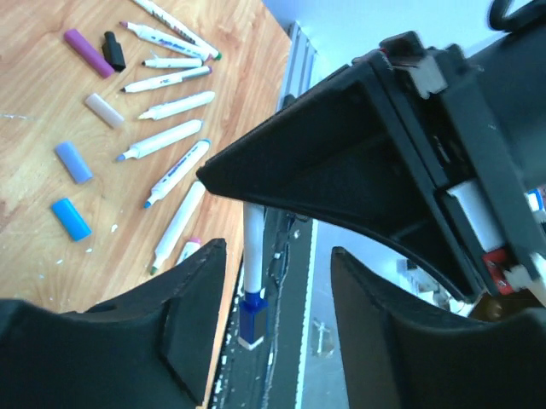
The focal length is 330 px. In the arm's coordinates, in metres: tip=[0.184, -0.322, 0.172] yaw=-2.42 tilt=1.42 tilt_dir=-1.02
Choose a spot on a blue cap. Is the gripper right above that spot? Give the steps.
Blue cap: at (77, 227)
Going straight down, the gripper lands at: (276, 248)
Gap right in the picture: about -0.039 m
Gap up in the picture: about 0.039 m
Picture right, in the arm's axes = (cos(yaw), sin(yaw)) = (cos(-2.42), sin(-2.42)) = (-0.751, -0.661)
Picture up, in the arm's axes = (-sin(yaw), cos(yaw)) = (0.661, -0.751)
Move = gap right * picture right + gap up * picture up = -0.039 * (-0.751, -0.661) + 0.039 * (0.661, -0.751) = (0.055, -0.004) m
Target = tip + move = (0.184, -0.322) + (0.055, -0.004) = (0.239, -0.326) m
Distance to move = sqrt(0.055^2 + (-0.004)^2) = 0.055 m
Lined up (within 0.02 m)? 0.055 >= 0.02, so no
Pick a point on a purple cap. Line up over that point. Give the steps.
Purple cap: at (74, 38)
Going straight down, the gripper lands at: (276, 248)
Gap right in the picture: about -0.086 m
Gap up in the picture: about 0.189 m
Picture right, in the arm's axes = (cos(yaw), sin(yaw)) = (cos(-2.42), sin(-2.42)) = (-0.751, -0.661)
Picture up, in the arm's axes = (-sin(yaw), cos(yaw)) = (0.661, -0.751)
Move = gap right * picture right + gap up * picture up = -0.086 * (-0.751, -0.661) + 0.189 * (0.661, -0.751) = (0.190, -0.085) m
Target = tip + move = (0.184, -0.322) + (0.190, -0.085) = (0.374, -0.407) m
Distance to move = sqrt(0.190^2 + (-0.085)^2) = 0.208 m
Already lined up (within 0.02 m)? 0.208 >= 0.02, so no
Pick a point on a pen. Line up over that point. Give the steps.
Pen: at (145, 33)
Going straight down, the gripper lands at: (276, 248)
Gap right in the picture: about -0.037 m
Gap up in the picture: about 0.251 m
Picture right, in the arm's axes = (cos(yaw), sin(yaw)) = (cos(-2.42), sin(-2.42)) = (-0.751, -0.661)
Picture up, in the arm's axes = (-sin(yaw), cos(yaw)) = (0.661, -0.751)
Move = gap right * picture right + gap up * picture up = -0.037 * (-0.751, -0.661) + 0.251 * (0.661, -0.751) = (0.194, -0.164) m
Target = tip + move = (0.184, -0.322) + (0.194, -0.164) = (0.378, -0.486) m
Distance to move = sqrt(0.194^2 + (-0.164)^2) = 0.254 m
Already lined up (within 0.02 m)? 0.254 >= 0.02, so no
